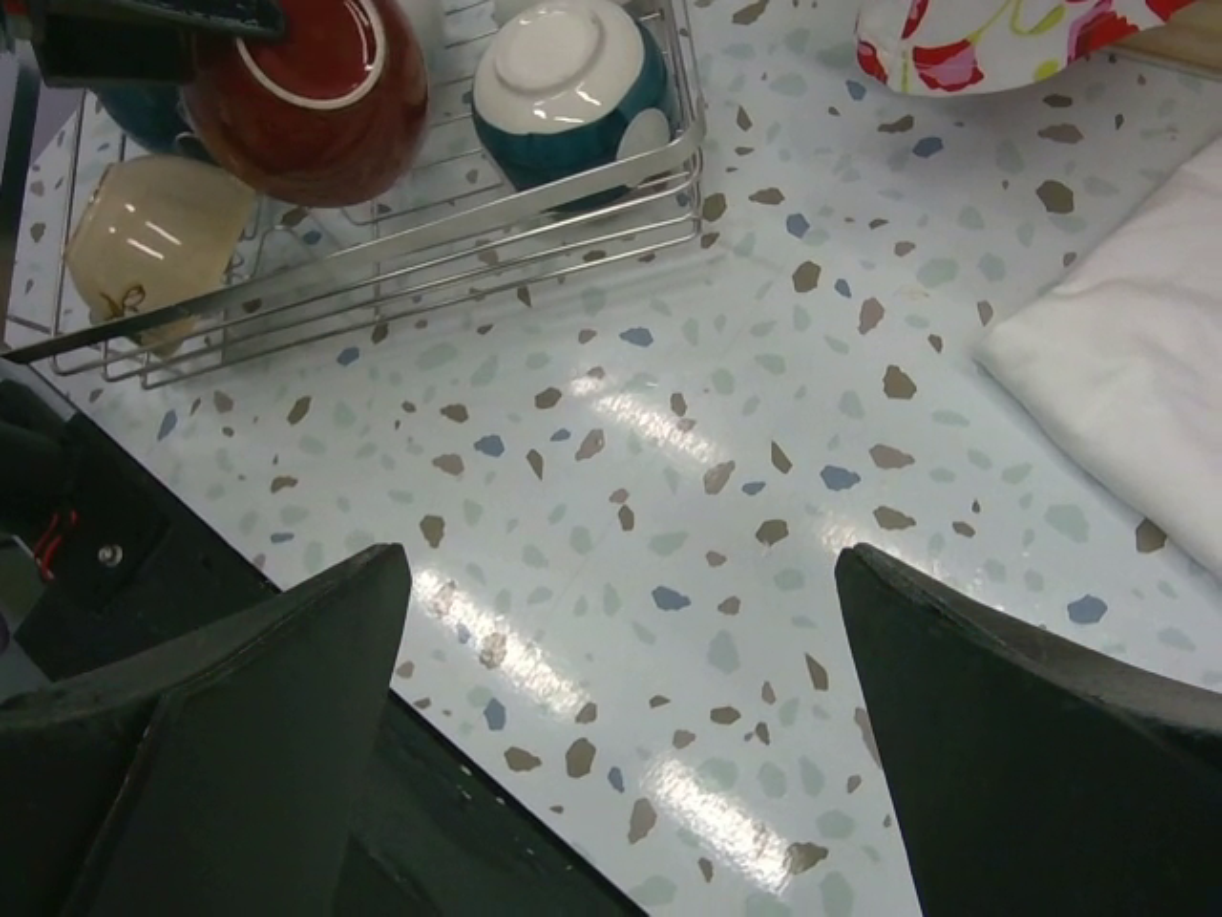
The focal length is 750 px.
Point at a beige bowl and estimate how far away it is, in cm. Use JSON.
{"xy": [159, 230], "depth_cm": 38.5}
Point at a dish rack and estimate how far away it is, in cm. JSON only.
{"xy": [447, 239], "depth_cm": 34.7}
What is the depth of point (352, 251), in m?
0.347
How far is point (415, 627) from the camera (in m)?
0.408
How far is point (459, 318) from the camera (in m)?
0.455
